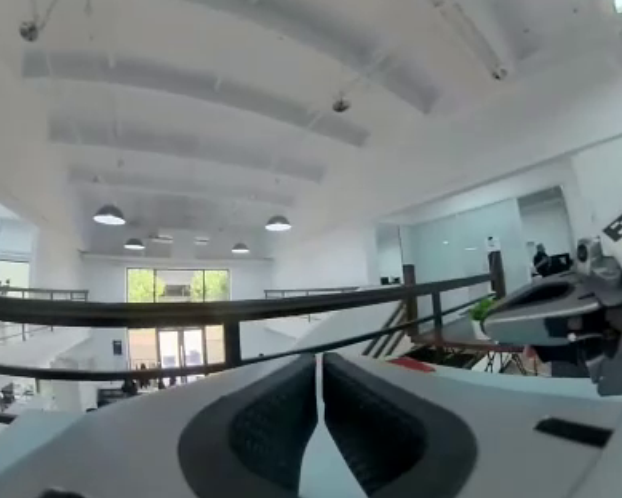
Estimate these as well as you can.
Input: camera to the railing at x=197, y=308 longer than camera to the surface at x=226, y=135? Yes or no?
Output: No
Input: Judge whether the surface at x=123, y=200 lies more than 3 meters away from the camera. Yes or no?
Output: Yes
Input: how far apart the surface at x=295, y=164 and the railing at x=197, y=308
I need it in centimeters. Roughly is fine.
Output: 493 centimeters
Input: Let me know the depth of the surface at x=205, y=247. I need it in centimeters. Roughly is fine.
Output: 628 centimeters
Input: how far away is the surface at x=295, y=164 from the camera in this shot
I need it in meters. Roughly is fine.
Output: 5.24 meters
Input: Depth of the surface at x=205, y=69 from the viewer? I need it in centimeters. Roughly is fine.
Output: 263 centimeters
